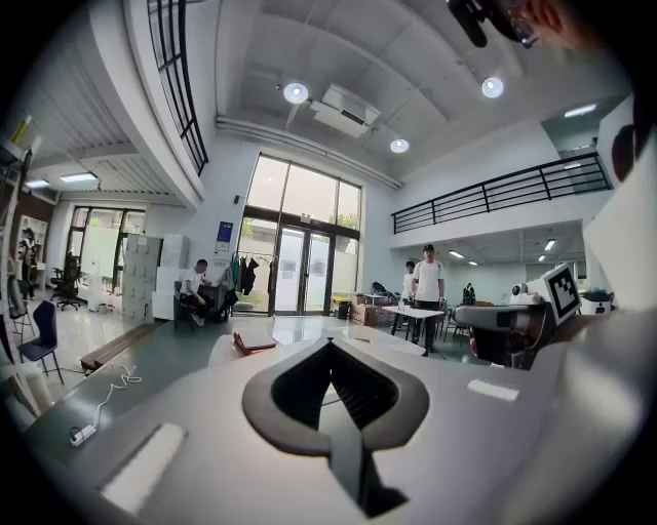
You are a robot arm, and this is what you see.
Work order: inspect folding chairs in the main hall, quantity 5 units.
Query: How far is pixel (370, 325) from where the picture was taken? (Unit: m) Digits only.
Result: 3.88
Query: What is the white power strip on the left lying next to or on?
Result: The white power strip is lying on the green-grey surface, with its white cord beside it.
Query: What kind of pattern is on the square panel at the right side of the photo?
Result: It has a black and white blocky pattern, like a square printed marker.
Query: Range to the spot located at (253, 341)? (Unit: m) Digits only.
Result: 0.67
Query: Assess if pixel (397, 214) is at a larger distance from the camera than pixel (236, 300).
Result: Yes
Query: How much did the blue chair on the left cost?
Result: The photo doesn't show the price of the blue chair, so I can't tell.
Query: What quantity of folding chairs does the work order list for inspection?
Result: 5 units
